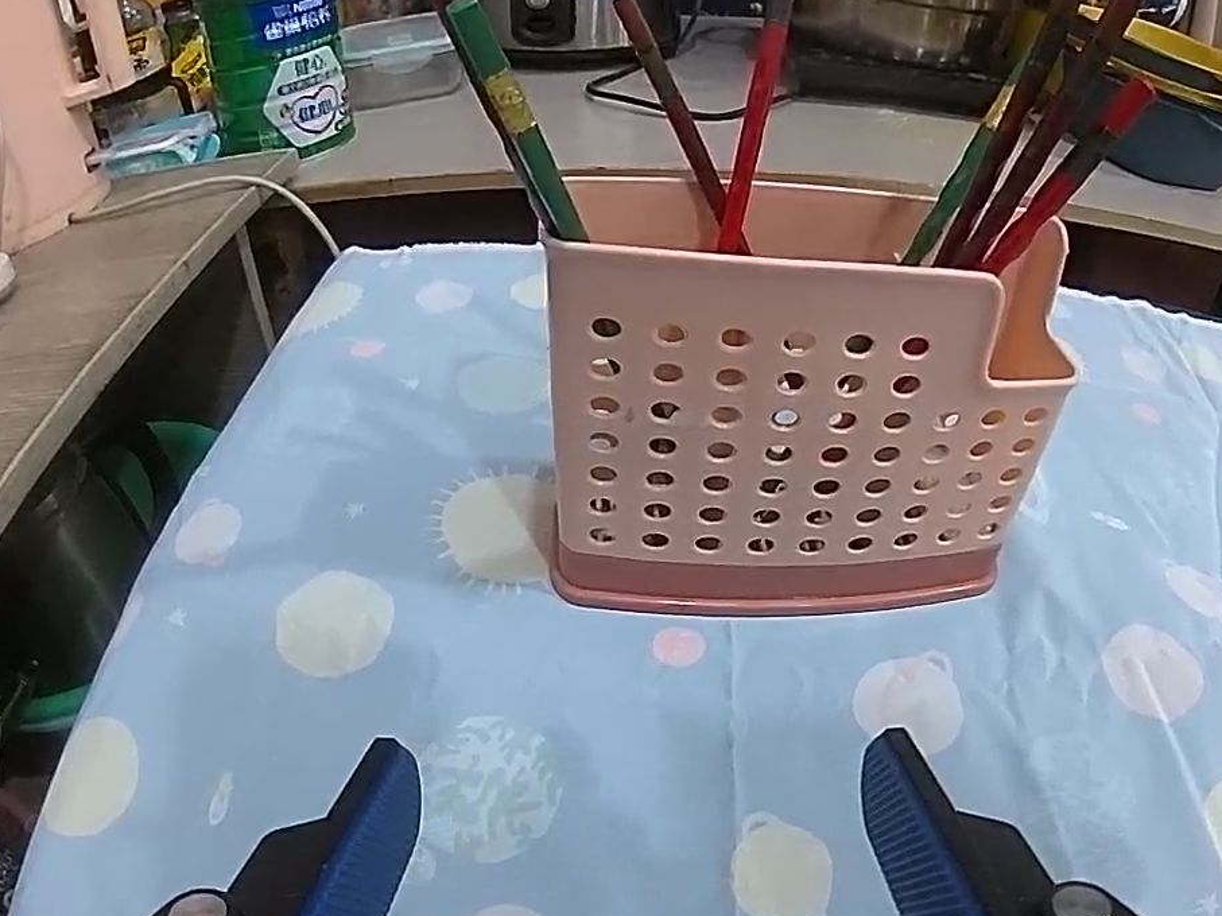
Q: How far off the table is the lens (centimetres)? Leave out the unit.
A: 24.9
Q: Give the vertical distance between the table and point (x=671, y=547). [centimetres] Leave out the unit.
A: 2.8
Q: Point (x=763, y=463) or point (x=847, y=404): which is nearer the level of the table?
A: point (x=763, y=463)
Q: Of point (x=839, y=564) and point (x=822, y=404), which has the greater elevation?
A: point (x=822, y=404)
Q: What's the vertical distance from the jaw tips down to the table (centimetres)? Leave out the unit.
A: 13.0
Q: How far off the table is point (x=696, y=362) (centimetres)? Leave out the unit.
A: 10.6
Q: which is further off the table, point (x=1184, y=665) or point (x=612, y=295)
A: point (x=612, y=295)
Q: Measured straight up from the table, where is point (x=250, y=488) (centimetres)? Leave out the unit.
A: 0.0
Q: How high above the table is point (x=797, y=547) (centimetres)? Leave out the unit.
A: 2.9
